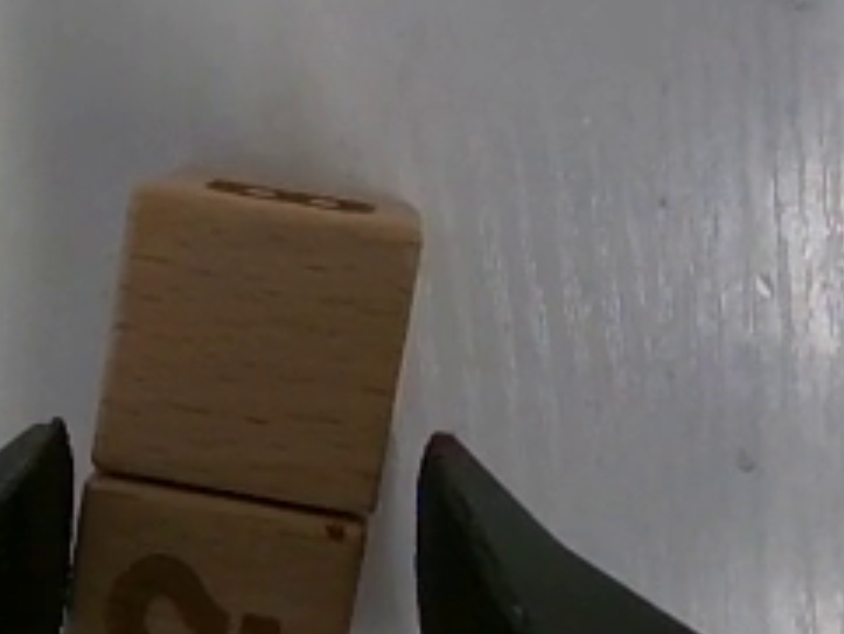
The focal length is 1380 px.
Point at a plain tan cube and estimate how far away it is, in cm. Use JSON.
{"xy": [264, 292], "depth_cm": 13.7}
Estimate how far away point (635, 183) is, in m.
0.162
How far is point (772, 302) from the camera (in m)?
0.163
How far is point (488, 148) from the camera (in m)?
0.163
